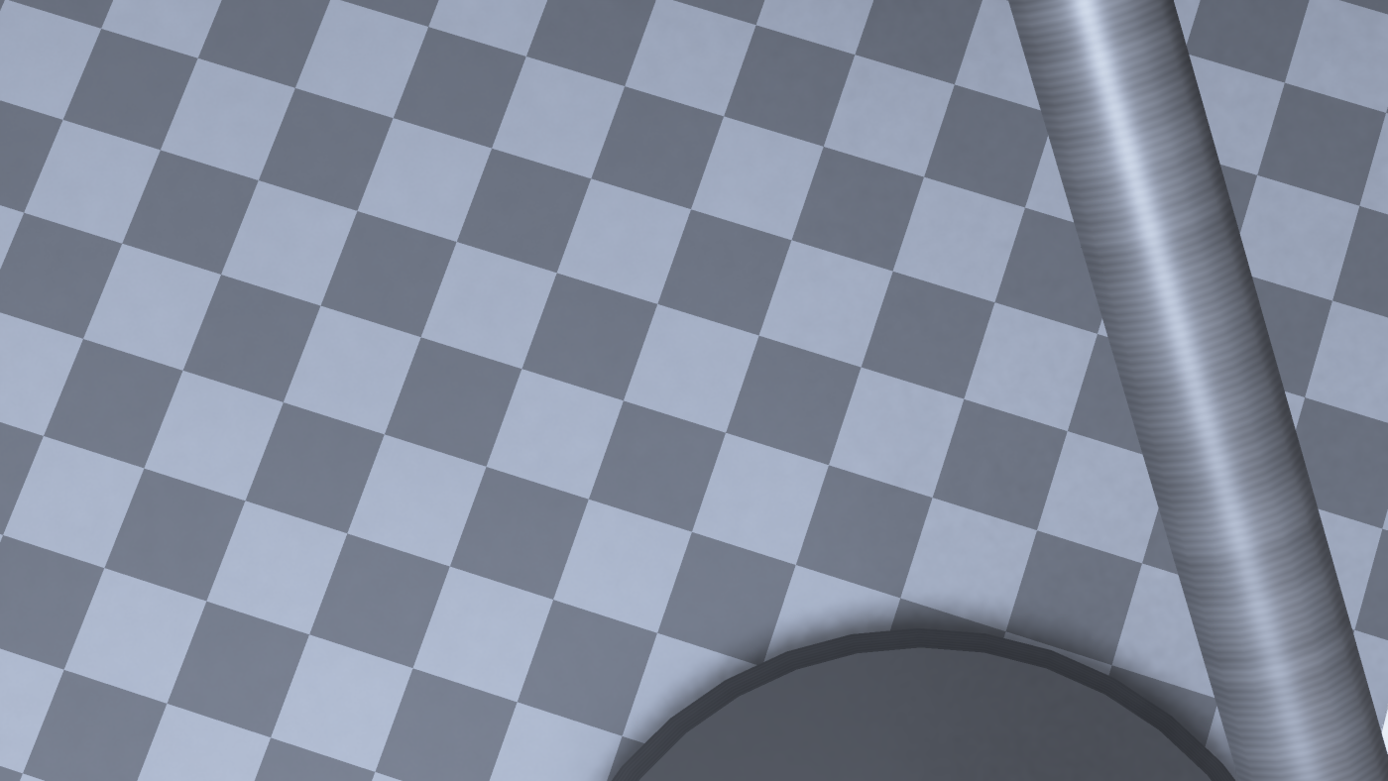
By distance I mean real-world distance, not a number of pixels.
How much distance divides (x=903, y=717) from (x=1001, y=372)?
82 millimetres

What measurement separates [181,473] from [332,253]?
0.056m

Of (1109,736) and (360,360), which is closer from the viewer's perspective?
(1109,736)

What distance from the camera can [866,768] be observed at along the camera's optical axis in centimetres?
60.6

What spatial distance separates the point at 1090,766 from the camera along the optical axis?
1.989ft

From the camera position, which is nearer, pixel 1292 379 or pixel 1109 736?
pixel 1109 736

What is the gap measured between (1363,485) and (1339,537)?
0.012 metres

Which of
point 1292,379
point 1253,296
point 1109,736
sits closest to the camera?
point 1253,296

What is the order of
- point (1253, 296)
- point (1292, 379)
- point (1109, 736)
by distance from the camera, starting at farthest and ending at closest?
point (1292, 379)
point (1109, 736)
point (1253, 296)

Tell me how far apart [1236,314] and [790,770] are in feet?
1.233

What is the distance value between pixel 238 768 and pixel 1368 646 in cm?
22.5

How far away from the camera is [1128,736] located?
1.994 feet

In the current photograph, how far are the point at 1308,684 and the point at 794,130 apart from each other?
0.430 m

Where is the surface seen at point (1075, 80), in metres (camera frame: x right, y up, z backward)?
(0.028, 0.023, -0.235)

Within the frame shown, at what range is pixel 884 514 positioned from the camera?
64.2 cm

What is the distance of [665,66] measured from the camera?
0.672m

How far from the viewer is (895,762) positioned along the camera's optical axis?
607 millimetres

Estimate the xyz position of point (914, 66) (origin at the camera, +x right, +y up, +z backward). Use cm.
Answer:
(4.6, 6.8, -67.2)

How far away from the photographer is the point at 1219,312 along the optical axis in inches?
9.39

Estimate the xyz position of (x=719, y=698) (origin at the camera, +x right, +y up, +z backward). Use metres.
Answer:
(0.005, -0.059, -0.613)

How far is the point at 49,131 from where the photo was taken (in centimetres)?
66.9

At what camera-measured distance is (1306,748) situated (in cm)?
24.6
